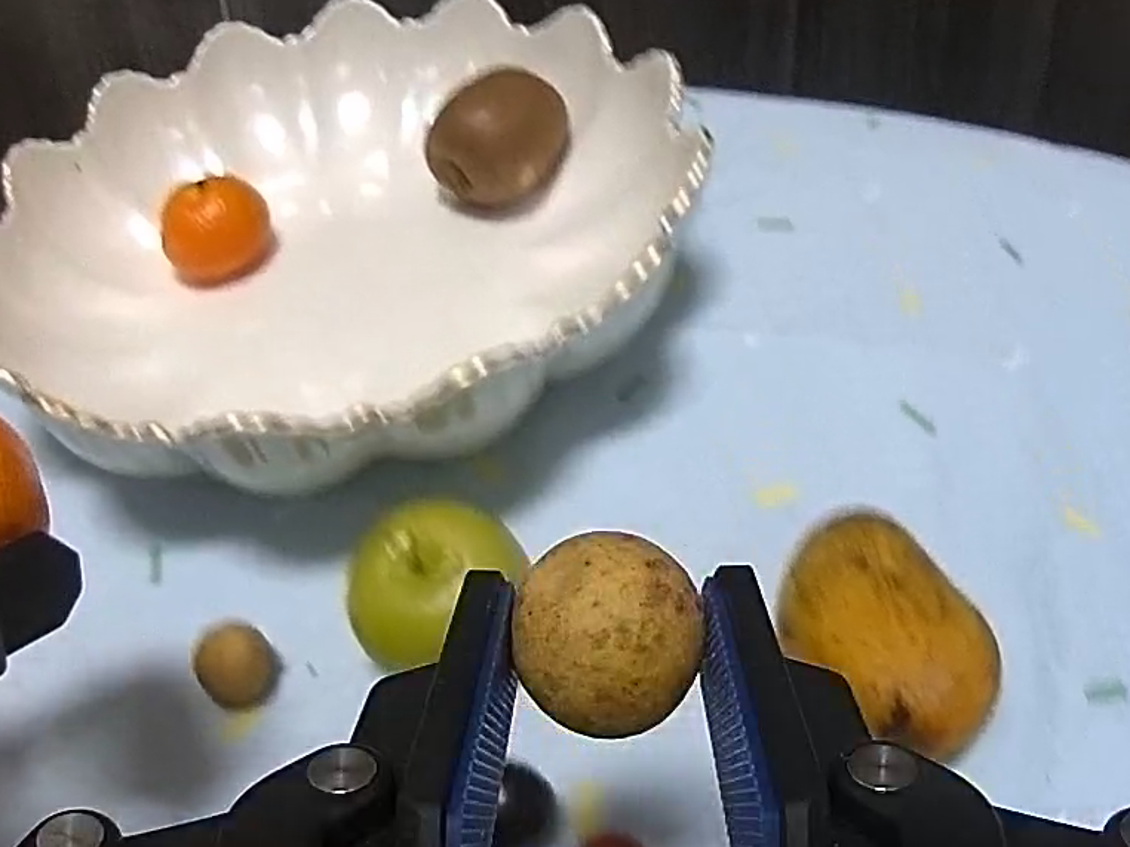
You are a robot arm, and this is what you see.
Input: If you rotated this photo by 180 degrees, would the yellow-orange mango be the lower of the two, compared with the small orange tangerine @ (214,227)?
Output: no
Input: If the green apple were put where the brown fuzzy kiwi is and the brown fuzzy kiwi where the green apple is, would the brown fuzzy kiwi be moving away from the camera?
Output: no
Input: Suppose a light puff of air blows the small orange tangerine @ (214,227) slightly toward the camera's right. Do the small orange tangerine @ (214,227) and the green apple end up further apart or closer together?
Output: closer together
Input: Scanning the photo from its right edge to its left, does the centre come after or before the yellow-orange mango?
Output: after
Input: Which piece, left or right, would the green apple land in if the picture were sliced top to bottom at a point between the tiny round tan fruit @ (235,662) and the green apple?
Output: right
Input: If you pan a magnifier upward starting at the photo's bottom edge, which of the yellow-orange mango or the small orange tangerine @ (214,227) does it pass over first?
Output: the yellow-orange mango
